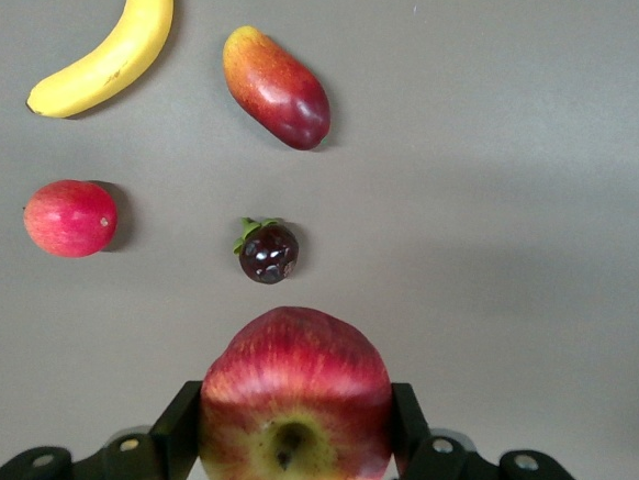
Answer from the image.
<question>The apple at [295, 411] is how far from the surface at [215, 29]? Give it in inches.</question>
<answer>15 in</answer>
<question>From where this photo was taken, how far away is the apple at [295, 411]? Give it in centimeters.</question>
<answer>13 cm</answer>
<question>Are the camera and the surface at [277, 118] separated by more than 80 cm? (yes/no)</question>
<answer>no</answer>
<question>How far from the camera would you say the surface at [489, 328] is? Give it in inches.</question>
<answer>18 in</answer>
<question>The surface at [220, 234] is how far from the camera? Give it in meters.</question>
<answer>0.46 m</answer>
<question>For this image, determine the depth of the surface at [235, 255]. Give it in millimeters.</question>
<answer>462 mm</answer>
